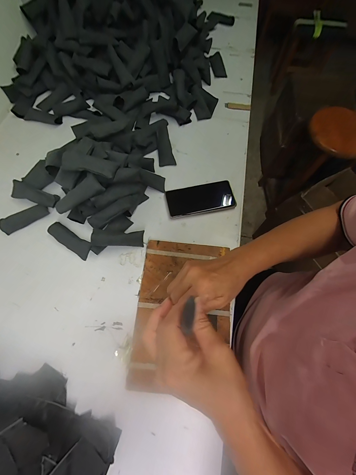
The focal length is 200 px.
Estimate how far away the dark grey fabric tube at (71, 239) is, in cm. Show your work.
Opposite edges: (50, 225), (89, 253)
Actual size ≈ 10.1 cm
Apparent size = √((89 − 50)² + (253 − 225)²) = 48 px
Depth = focal length × actual size ÷ apparent size = 200 × 10.1 ÷ 48 = 42.1 cm
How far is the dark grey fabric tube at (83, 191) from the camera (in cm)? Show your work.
Opposite edges: (59, 213), (96, 178)
Actual size ≈ 10.3 cm
Apparent size = √((96 − 59)² + (213 − 178)²) = 51 px
Depth = focal length × actual size ÷ apparent size = 200 × 10.3 ÷ 51 = 40.4 cm
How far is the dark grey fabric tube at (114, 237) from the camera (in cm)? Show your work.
Opposite edges: (90, 237), (143, 239)
Actual size ≈ 10.8 cm
Apparent size = √((143 − 90)² + (239 − 237)²) = 53 px
Depth = focal length × actual size ÷ apparent size = 200 × 10.8 ÷ 53 = 40.8 cm
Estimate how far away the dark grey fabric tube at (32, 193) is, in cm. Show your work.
Opposite edges: (12, 186), (59, 199)
Actual size ≈ 11.1 cm
Apparent size = √((59 − 12)² + (199 − 186)²) = 49 px
Depth = focal length × actual size ÷ apparent size = 200 × 11.1 ÷ 49 = 45.3 cm
